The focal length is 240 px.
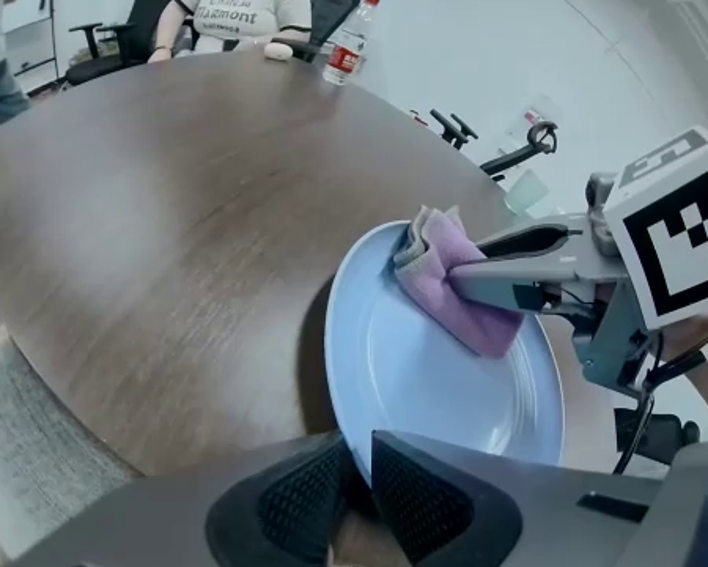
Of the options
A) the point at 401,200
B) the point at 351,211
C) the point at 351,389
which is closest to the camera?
the point at 351,389

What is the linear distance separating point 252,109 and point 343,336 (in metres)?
0.33

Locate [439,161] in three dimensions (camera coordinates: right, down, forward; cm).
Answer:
(17.2, -25.2, 45.7)

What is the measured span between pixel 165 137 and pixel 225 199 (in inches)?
4.73

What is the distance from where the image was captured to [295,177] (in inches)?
8.85

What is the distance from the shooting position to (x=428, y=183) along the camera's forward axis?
0.36 metres

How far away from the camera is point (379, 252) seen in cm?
16.9

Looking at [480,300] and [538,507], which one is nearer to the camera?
[538,507]

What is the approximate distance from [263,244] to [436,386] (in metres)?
0.16

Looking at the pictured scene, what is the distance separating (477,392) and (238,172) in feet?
0.89

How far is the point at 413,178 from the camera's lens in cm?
34.0

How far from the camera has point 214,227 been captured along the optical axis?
157 mm

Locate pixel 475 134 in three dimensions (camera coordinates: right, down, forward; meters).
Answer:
(0.931, -1.182, 1.633)

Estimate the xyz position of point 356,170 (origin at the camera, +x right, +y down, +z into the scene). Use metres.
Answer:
(0.003, -0.136, 0.280)

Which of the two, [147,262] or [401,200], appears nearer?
[147,262]

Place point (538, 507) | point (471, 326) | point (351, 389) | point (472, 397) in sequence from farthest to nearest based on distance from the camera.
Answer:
1. point (471, 326)
2. point (472, 397)
3. point (351, 389)
4. point (538, 507)

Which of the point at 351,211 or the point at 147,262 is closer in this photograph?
the point at 147,262

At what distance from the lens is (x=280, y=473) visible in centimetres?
5.8

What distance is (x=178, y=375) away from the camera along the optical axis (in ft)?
0.33

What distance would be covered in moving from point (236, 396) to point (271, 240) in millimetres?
110

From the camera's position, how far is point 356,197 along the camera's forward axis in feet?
0.81

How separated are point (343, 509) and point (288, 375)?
81 millimetres

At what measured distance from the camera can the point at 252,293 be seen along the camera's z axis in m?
0.14
